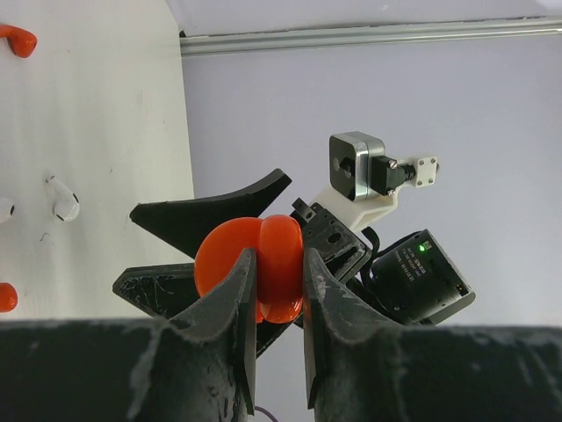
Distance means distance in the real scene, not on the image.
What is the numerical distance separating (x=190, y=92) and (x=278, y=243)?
73.6 centimetres

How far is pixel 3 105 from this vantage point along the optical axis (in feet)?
0.65

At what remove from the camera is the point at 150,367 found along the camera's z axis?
0.04 m

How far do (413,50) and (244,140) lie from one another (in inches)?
17.77

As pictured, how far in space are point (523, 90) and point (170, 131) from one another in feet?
2.73

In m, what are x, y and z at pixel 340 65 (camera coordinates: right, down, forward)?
(0.126, -0.338, 0.796)

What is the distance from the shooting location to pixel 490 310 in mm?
842

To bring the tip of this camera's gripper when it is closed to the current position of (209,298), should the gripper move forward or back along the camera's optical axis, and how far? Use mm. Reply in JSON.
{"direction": "back", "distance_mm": 58}

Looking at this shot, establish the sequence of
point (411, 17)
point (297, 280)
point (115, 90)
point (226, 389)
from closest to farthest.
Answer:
1. point (226, 389)
2. point (297, 280)
3. point (115, 90)
4. point (411, 17)

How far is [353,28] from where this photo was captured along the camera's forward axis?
774 millimetres

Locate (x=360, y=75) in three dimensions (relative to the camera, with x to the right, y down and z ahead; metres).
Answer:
(0.173, -0.316, 0.800)

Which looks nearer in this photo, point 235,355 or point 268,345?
point 235,355

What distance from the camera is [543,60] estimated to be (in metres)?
0.83

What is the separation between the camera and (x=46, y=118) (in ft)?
0.79

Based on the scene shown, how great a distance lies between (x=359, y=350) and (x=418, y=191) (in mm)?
832

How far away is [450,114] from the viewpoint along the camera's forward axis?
816 mm

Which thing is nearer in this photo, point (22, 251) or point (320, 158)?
point (22, 251)

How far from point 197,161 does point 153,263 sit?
0.40 meters

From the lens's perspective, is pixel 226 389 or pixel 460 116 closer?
pixel 226 389

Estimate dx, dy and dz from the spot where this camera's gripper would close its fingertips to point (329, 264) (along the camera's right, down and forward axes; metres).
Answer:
(0.025, 0.008, 0.027)

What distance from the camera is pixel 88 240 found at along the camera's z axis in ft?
0.92

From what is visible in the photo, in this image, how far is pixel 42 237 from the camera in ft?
0.73

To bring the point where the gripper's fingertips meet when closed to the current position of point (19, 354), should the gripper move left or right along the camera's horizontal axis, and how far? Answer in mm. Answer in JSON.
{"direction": "left", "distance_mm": 23}

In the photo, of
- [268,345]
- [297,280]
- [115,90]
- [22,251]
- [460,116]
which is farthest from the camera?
[460,116]

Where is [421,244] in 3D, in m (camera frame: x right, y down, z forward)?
(0.100, 0.025, 0.252)

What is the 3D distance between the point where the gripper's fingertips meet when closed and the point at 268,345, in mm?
62

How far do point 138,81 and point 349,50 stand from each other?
534mm
